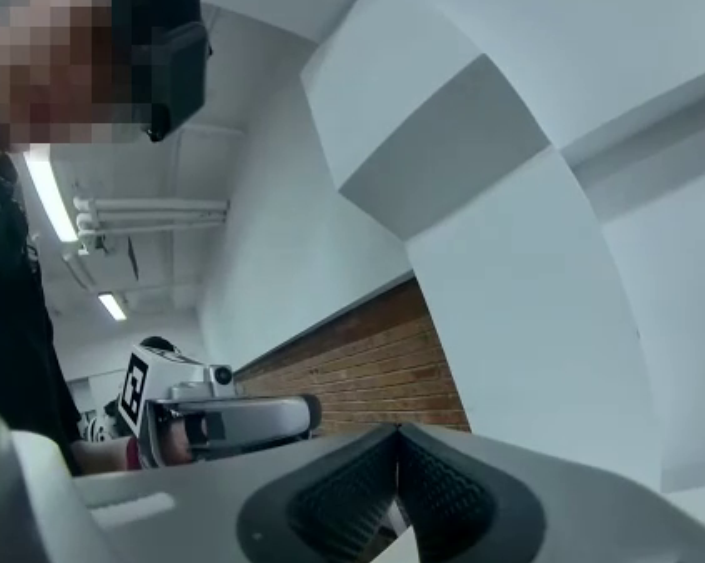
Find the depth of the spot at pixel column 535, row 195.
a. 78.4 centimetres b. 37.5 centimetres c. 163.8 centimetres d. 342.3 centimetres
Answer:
b
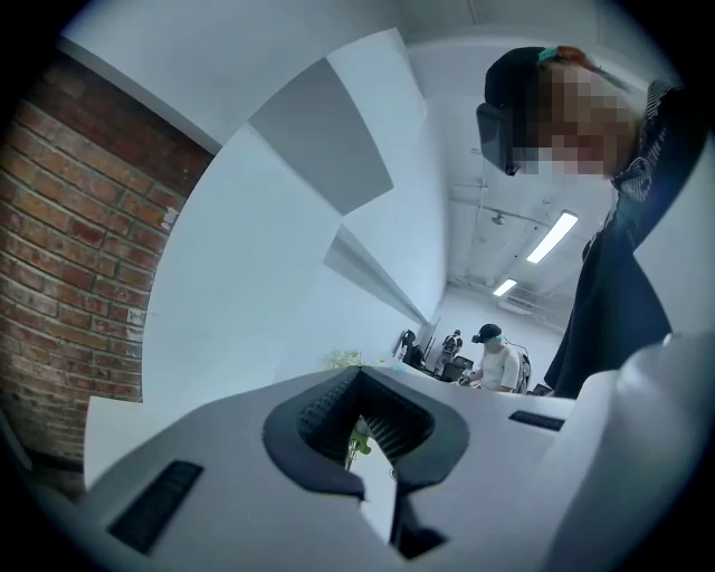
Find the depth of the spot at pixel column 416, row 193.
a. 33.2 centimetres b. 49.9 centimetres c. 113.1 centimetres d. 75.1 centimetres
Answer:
c
